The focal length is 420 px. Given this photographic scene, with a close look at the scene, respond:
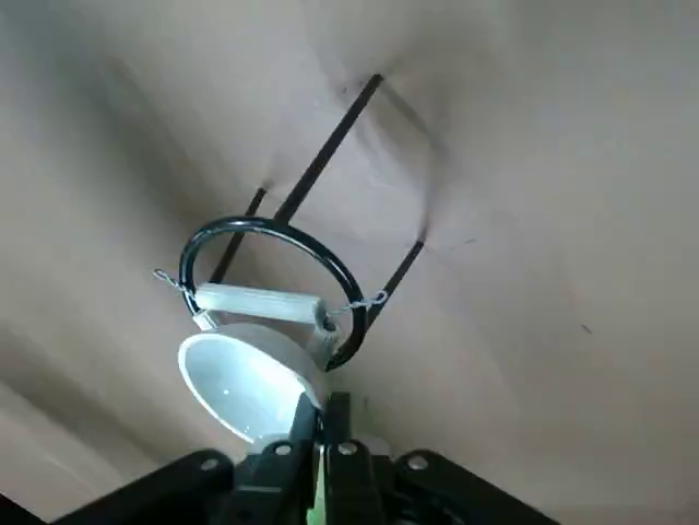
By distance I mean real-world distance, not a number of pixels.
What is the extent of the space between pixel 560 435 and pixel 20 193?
1.642 feet

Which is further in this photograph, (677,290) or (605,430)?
(605,430)

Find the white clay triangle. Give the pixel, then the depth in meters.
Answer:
(260,301), 0.155 meters

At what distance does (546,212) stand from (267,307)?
0.589 ft

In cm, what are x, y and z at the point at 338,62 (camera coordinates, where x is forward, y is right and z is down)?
(22.9, -0.7, -10.9)

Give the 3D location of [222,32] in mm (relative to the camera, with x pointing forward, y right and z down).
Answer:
(235, -72, -130)

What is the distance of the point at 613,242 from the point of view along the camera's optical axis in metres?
0.248

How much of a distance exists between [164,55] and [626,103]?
255mm

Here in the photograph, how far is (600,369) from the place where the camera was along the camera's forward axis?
30.6 cm

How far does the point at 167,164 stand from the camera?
0.297m

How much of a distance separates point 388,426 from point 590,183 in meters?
0.288

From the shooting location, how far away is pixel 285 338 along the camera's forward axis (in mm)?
147

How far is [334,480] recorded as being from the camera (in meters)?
0.092

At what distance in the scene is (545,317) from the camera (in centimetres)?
29.2

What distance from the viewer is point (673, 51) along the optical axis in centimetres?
19.0

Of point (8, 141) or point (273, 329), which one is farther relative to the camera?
point (8, 141)

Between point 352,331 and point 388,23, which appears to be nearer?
point 352,331

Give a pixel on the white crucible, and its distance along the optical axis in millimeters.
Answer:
(243,383), 167 millimeters

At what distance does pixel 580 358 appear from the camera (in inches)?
11.98
